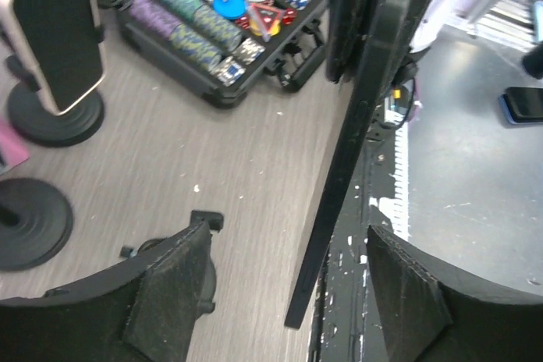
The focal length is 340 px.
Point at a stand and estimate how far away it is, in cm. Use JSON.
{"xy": [18, 216], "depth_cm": 38.1}
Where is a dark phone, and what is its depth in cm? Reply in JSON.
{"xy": [532, 104], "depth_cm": 70.8}
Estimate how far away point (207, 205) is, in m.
0.469
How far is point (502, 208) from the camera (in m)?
0.609
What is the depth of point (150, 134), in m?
0.481
